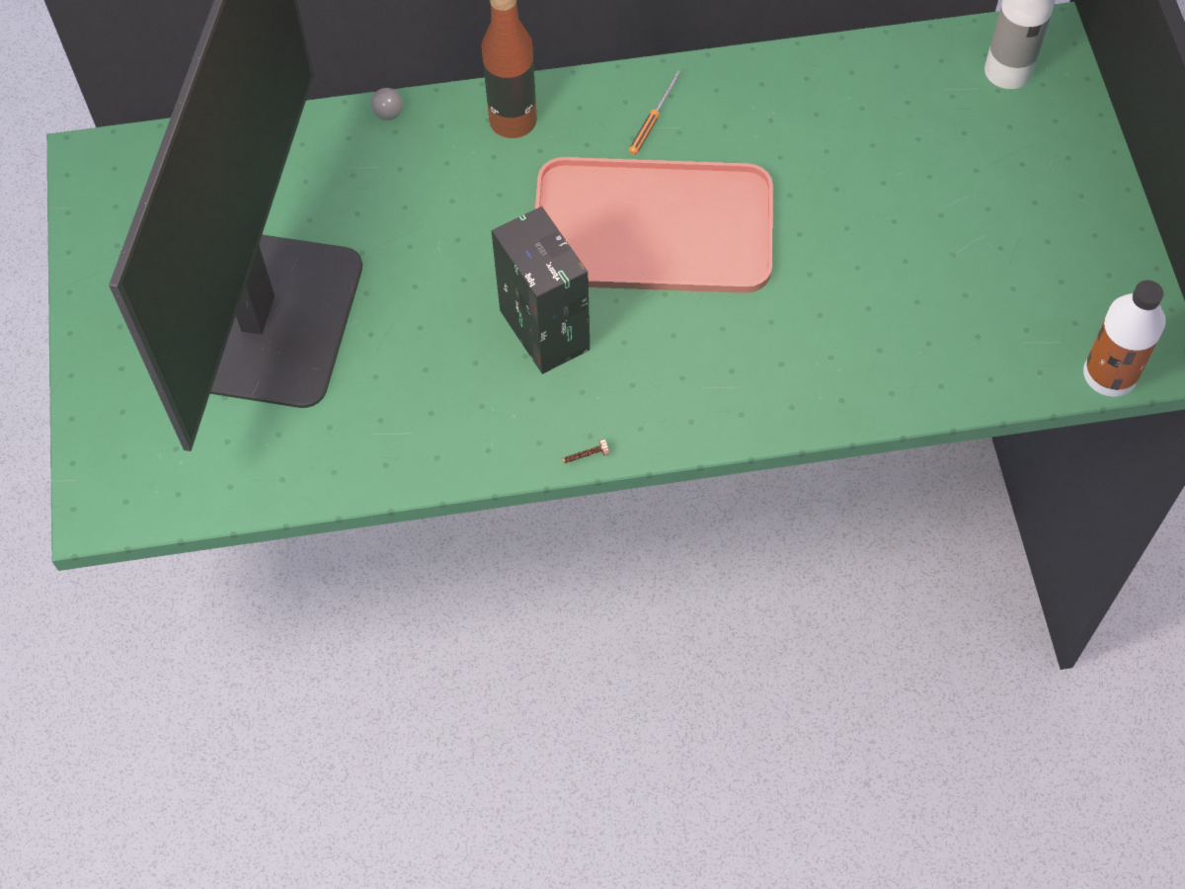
Answer this for the image: the box at pixel 542,289 closer to the camera than the screwdriver at pixel 650,121?
A) Yes B) No
A
Tell me how far into the scene the bottle at pixel 1126,341 sits, measured from the camera.
A) 1.94 meters B) 0.42 meters C) 0.90 meters D) 0.20 meters
A
Say which is nearer to the lens: the point at 1001,704 or the point at 1144,160.
A) the point at 1144,160 B) the point at 1001,704
A
Would you say the point at 302,766 is behind the point at 597,276, depth-wise, from the camera's view?
A) Yes B) No
A
Kindly provide the distance between the bottle at pixel 1126,341 and the point at 1001,704.
A) 0.55 meters B) 0.32 meters C) 1.67 meters D) 0.96 meters
D
How far from the camera would you say the ball at pixel 386,104 is?
A) 2.20 meters B) 3.37 meters
A
Which is farther from the spot the photo was taken from, the point at 618,720 or the point at 491,120?
A) the point at 491,120 B) the point at 618,720
B
